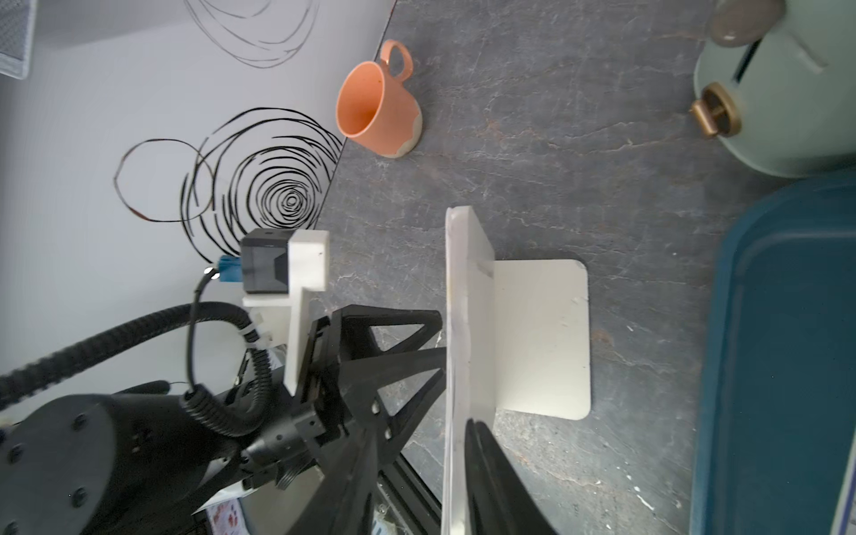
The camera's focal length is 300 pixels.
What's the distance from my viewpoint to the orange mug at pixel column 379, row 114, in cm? 36.2
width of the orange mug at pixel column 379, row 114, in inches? 4.1
